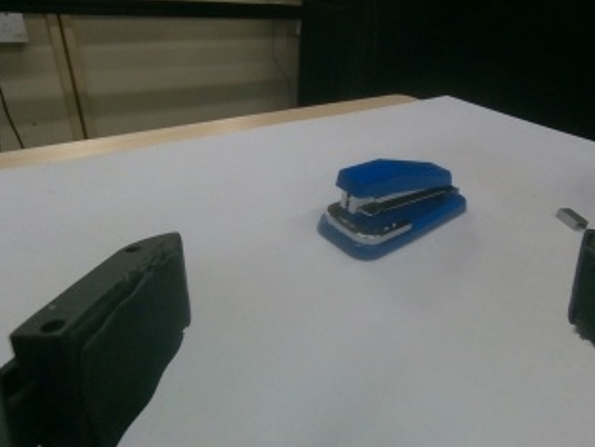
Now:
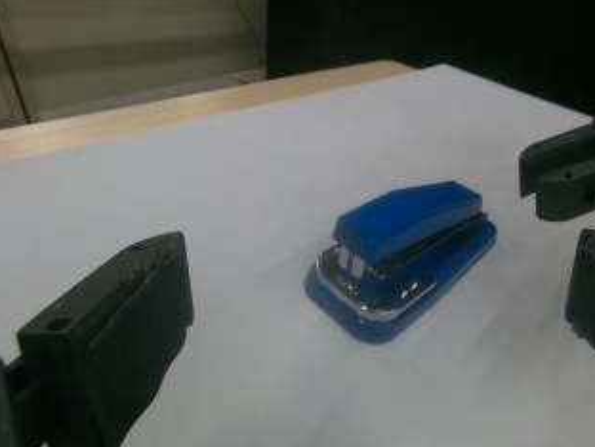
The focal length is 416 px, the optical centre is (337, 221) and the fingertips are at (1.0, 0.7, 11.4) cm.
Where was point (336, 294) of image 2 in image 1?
[339, 228]
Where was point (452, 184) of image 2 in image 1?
[429, 164]
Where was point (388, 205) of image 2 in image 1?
[375, 166]
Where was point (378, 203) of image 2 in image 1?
[368, 165]
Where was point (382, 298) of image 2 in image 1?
[371, 230]
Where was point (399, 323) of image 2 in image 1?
[384, 247]
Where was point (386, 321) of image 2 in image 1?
[373, 244]
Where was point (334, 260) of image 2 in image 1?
[338, 208]
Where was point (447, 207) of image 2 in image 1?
[421, 172]
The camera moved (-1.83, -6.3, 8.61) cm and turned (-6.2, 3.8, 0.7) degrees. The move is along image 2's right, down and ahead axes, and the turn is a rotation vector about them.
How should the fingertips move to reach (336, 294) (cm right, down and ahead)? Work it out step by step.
Same point in image 1: (339, 228)
Lens distortion: small
Corrected for the turn = (339, 228) rotated by (6.2, -3.8, -0.7) degrees = (311, 183)
Disparity in y = 183 - 294 = -111 px
Pixels from centre = 183 - 221 = -38 px
Depth = (focal length * move down - pixels from centre * move ahead) / disparity = (416 * (-6.3) - (-38) * 8.61) / (-111) = (-2620.8 - (-327.18)) / (-111) = -2293.62 / (-111) = 20.7 cm
Right of the camera = (x - centre x) * depth / focal length = (336 - 337) * 20.7 / 416 = 0.0 cm
Down from the camera = (y - centre y) * depth / focal length = (294 - 221) * 20.7 / 416 = 3.6 cm
Offset = (right, down, depth) - fingertips = (0.0, 3.6, 20.7) - (1.0, 0.7, 11.4) = (-1.0, 2.9, 9.3) cm
Between the fingers? no
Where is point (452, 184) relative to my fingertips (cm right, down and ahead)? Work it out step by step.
Same point in image 1: (429, 164)
Lens distortion: small
Corrected for the turn = (429, 164) rotated by (6.2, -3.8, -0.7) degrees = (401, 117)
Disparity in y = 117 - 184 = -67 px
Pixels from centre = 117 - 221 = -104 px
Depth = (focal length * move down - pixels from centre * move ahead) / disparity = (416 * (-6.3) - (-104) * 8.61) / (-67) = (-2620.8 - (-895.44)) / (-67) = -1725.36 / (-67) = 25.8 cm
Right of the camera = (x - centre x) * depth / focal length = (452 - 337) * 25.8 / 416 = 7.1 cm
Down from the camera = (y - centre y) * depth / focal length = (184 - 221) * 25.8 / 416 = -2.3 cm
Offset = (right, down, depth) - fingertips = (7.1, -2.3, 25.8) - (1.0, 0.7, 11.4) = (6.1, -3.0, 14.4) cm
Between the fingers? no
